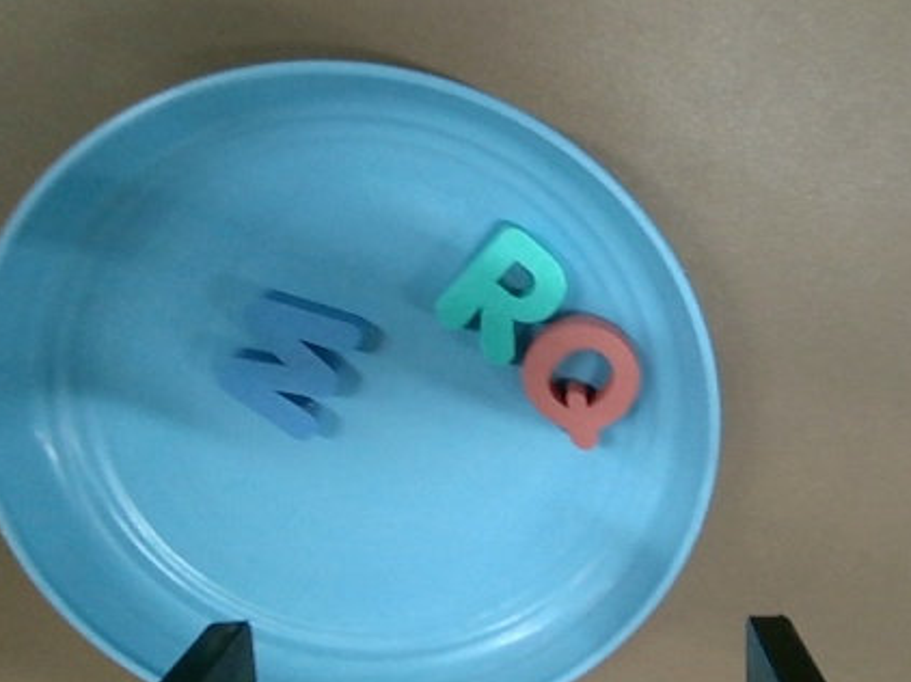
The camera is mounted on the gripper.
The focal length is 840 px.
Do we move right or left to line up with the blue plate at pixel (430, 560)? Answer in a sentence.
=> To bring the tool in line with the blue plate at pixel (430, 560), nudge it left.
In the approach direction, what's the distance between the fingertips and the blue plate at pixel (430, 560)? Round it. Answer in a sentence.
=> The remaining forward travel before the fingers are even with the blue plate at pixel (430, 560) is 9 centimeters.
